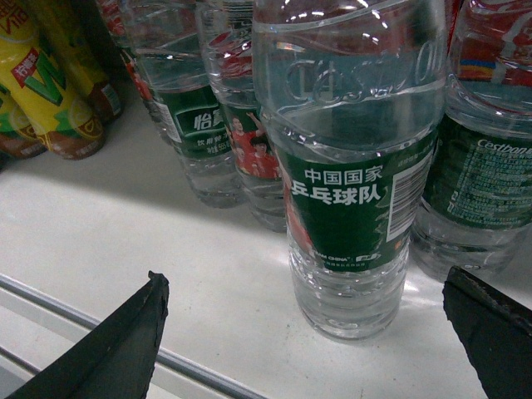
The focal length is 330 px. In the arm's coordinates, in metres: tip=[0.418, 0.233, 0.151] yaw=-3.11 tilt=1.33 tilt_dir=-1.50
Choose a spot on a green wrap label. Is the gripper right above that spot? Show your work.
Green wrap label: at (479, 182)
Going straight down, the gripper lands: below the image
Offset right in the image ~ 0.083 m
Offset up in the image ~ 0.061 m
Image right, in the arm's axes = (cos(yaw), sin(yaw)) = (cos(-3.11), sin(-3.11)) = (-1.000, -0.032)
Image up, in the arm's axes = (-sin(yaw), cos(yaw)) = (0.032, -1.000)
Move = offset right * image right + offset up * image up = 0.083 * (-1.000, -0.032) + 0.061 * (0.032, -1.000) = (-0.081, -0.064) m
Goal = tip + move = (0.418, 0.233) + (-0.081, -0.064) = (0.337, 0.169) m
Distance to move = sqrt((-0.081)**2 + (-0.064)**2) = 0.103 m
Lined up (within 0.02 m)? 0.103 >= 0.02, so no
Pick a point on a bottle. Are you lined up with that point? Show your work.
Bottle: at (355, 180)
Going straight down, the gripper lands: below the image
Offset right in the image ~ 0.019 m
Offset up in the image ~ 0.018 m
Image right, in the arm's axes = (cos(yaw), sin(yaw)) = (cos(-3.11), sin(-3.11)) = (-1.000, -0.032)
Image up, in the arm's axes = (-sin(yaw), cos(yaw)) = (0.032, -1.000)
Move = offset right * image right + offset up * image up = 0.019 * (-1.000, -0.032) + 0.018 * (0.032, -1.000) = (-0.018, -0.019) m
Goal = tip + move = (0.418, 0.233) + (-0.018, -0.019) = (0.400, 0.214) m
Distance to move = sqrt((-0.018)**2 + (-0.019)**2) = 0.026 m
Lined up (within 0.02 m)? 0.026 >= 0.02, so no
